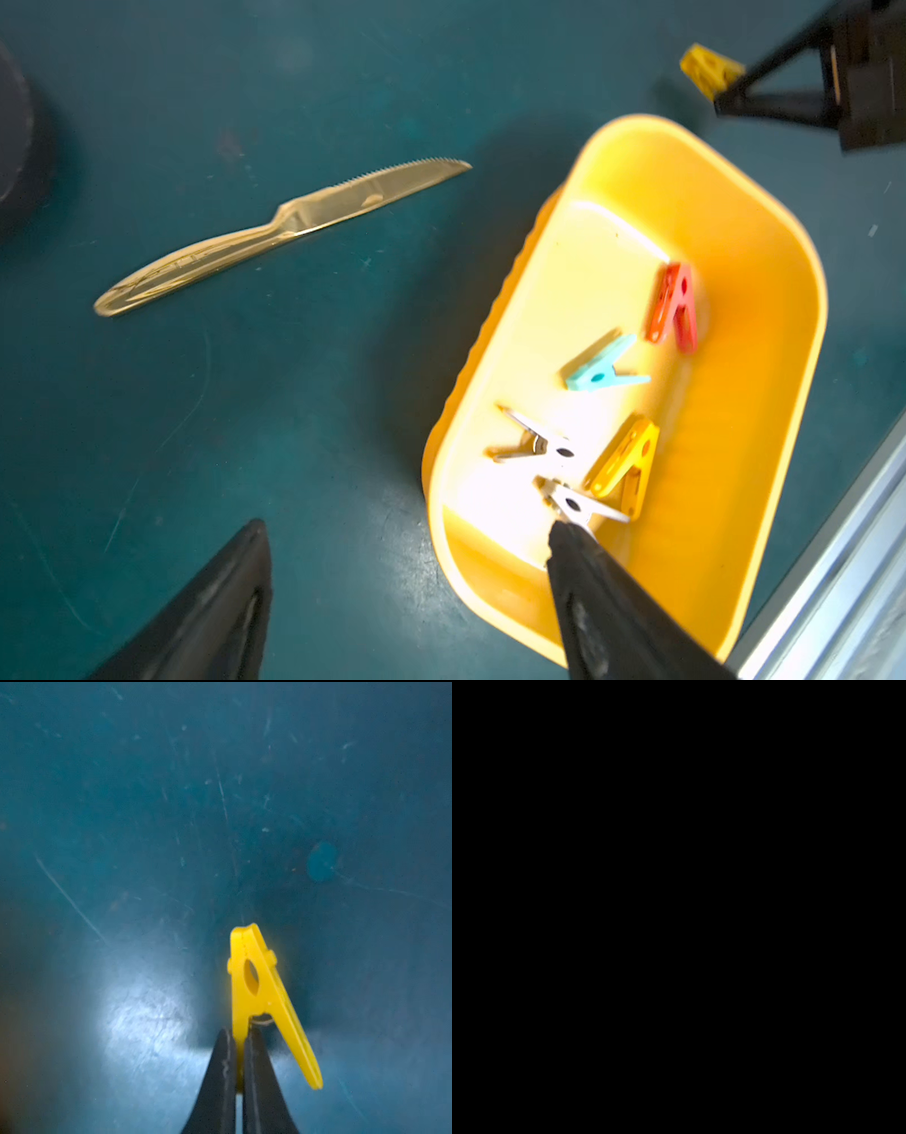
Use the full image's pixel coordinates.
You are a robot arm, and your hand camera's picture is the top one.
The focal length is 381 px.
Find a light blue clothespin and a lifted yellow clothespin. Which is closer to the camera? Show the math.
Light blue clothespin: at (601, 370), depth ≈ 23.3 cm
Lifted yellow clothespin: at (707, 71), depth ≈ 26.8 cm
Compare the depths: 23.3 < 26.8
Answer: light blue clothespin
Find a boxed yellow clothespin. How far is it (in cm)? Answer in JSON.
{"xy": [627, 465], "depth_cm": 23.4}
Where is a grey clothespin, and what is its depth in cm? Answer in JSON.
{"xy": [577, 508], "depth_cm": 22.9}
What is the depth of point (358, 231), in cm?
22.4
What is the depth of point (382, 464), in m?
0.213
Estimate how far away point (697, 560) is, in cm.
20.5
